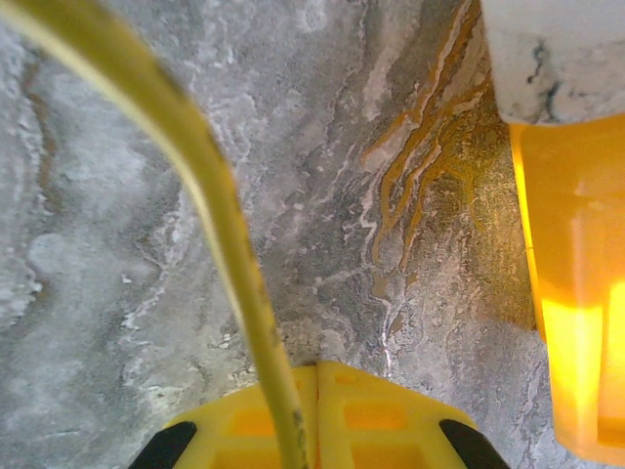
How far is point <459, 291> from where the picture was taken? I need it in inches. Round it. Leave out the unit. 4
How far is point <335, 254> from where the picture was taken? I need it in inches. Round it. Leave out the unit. 3
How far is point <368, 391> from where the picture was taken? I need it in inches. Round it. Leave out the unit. 3
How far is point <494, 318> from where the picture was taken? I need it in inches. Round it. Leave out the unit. 5
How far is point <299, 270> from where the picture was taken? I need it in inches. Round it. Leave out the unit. 3
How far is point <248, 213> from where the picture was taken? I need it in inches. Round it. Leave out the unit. 3
